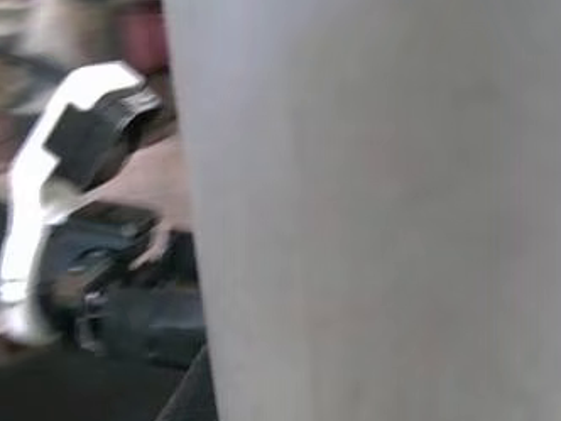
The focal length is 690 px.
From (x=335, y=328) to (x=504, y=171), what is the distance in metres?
0.019

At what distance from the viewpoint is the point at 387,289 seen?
0.054 metres

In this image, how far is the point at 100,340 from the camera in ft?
0.978

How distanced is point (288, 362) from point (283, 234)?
0.038 feet

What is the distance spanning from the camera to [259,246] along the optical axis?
0.059m

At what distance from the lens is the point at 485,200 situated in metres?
0.051

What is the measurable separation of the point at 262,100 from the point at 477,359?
0.027m

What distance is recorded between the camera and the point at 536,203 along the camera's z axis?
0.050 m

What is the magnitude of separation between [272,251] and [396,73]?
0.059 feet

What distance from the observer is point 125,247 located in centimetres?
29.5

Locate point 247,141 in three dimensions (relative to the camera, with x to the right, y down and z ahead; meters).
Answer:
(-0.003, -0.006, 0.058)

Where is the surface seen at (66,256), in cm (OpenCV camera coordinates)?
(-8.8, 1.9, 30.1)

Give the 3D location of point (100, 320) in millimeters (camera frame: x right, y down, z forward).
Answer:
(-73, 46, 294)

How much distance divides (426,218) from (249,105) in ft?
0.056

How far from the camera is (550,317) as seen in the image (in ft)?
0.169

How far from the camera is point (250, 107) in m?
0.057

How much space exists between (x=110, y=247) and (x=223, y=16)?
25.0cm

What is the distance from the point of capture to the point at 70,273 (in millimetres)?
299
